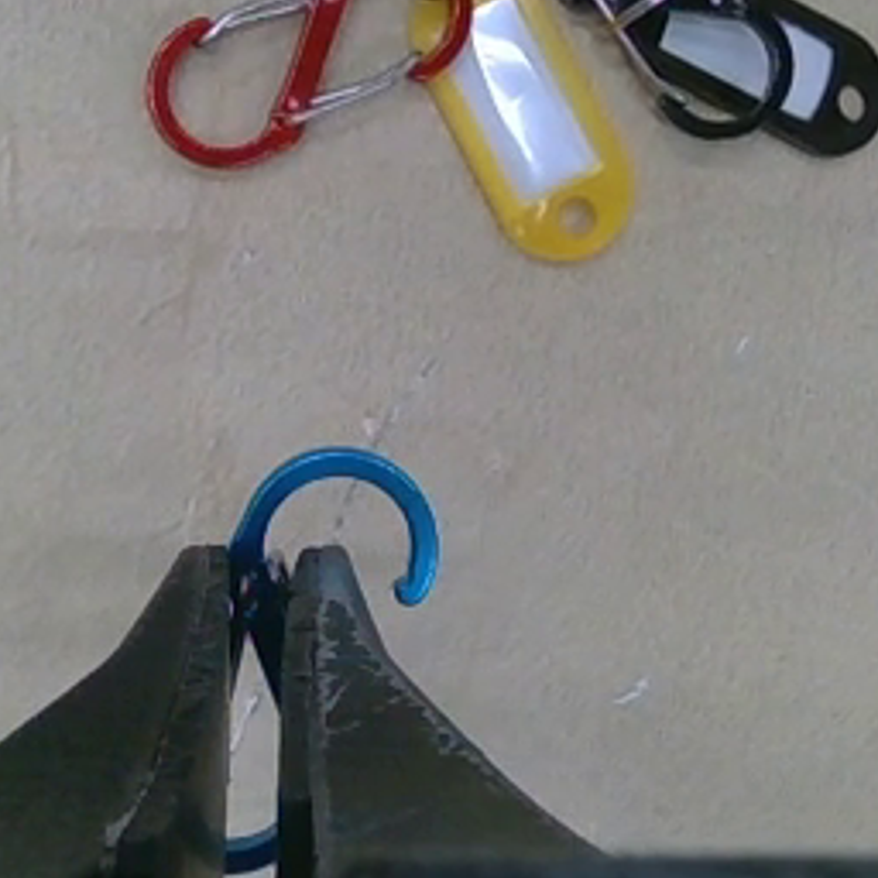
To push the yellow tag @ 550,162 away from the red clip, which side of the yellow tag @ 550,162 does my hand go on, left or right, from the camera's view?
Left

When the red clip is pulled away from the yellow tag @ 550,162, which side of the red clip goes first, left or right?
Left

